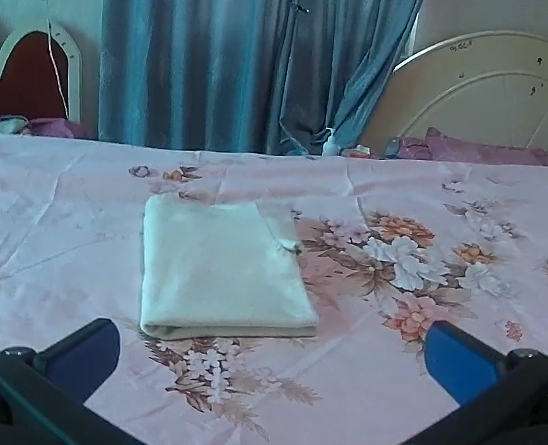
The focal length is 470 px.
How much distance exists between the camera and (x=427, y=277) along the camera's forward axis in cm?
59.7

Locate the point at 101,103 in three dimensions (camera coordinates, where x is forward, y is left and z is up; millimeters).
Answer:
(1830, 724, 498)

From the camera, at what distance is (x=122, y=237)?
0.606 metres

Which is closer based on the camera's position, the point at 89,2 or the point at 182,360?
the point at 182,360

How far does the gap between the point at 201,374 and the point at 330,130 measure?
67.37 inches

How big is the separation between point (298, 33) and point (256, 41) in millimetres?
183

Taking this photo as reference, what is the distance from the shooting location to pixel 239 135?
195.5 centimetres

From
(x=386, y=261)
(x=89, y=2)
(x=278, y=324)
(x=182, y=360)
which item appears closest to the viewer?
(x=182, y=360)

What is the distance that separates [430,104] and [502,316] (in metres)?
1.701

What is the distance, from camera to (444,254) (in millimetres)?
662

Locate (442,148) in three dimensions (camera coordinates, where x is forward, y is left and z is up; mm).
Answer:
(2028, -767, 335)

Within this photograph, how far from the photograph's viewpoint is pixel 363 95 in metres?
1.945

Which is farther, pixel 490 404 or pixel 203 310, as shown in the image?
pixel 203 310

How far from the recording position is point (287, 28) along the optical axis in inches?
70.56

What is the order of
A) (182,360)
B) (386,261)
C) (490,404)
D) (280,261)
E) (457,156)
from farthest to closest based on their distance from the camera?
1. (457,156)
2. (386,261)
3. (280,261)
4. (182,360)
5. (490,404)

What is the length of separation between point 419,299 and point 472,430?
511 millimetres

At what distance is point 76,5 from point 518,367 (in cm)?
205.0

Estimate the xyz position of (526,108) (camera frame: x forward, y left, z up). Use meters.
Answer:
(2.084, -1.282, 0.571)

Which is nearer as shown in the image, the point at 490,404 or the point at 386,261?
the point at 490,404

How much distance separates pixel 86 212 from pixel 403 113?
170.1cm

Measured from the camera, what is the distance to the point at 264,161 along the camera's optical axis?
0.907 metres

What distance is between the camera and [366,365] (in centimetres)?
43.9

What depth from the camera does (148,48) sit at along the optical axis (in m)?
1.732
